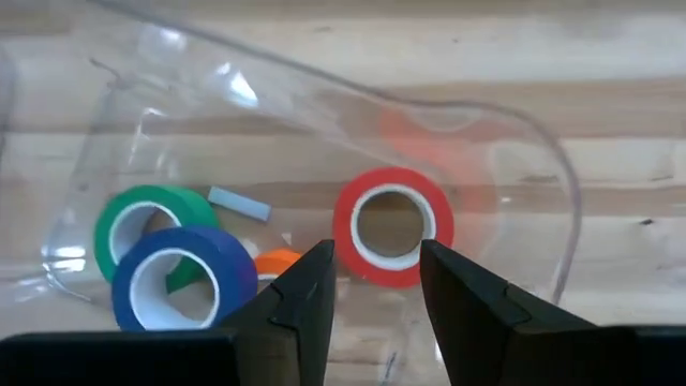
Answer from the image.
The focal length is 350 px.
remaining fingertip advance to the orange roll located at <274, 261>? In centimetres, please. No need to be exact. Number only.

7

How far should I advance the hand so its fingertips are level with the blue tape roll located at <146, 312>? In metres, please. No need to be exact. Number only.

0.04

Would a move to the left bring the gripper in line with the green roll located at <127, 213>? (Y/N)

Y

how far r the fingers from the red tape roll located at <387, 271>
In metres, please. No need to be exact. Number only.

0.07

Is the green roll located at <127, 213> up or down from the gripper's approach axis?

down

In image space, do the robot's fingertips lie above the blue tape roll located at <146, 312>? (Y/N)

Y

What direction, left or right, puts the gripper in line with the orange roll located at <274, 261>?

left

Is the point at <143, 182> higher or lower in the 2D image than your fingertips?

higher

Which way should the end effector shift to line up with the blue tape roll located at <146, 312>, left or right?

left

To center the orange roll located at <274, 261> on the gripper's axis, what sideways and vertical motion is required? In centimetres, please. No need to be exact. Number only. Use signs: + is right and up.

[-5, -5]

